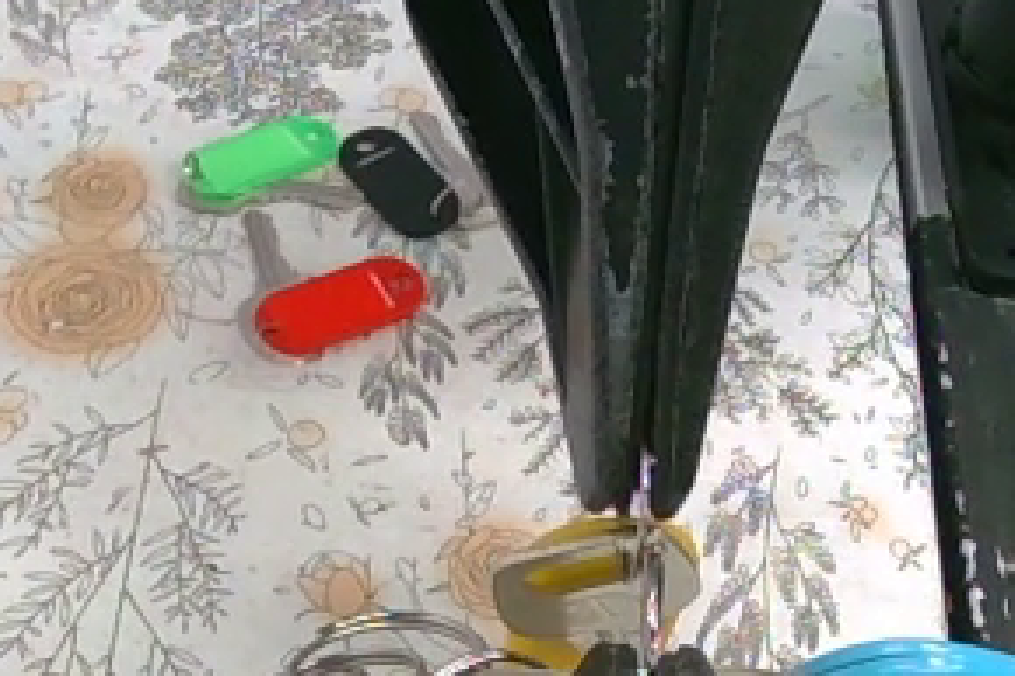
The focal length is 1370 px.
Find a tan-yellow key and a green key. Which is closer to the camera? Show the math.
Tan-yellow key: pixel (568, 583), depth ≈ 16.6 cm
Green key: pixel (264, 162), depth ≈ 39.9 cm
Compare the depths: 16.6 < 39.9
Closer to the camera: tan-yellow key
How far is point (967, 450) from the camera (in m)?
0.376
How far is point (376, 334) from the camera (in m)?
0.373
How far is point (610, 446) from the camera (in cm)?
14.9
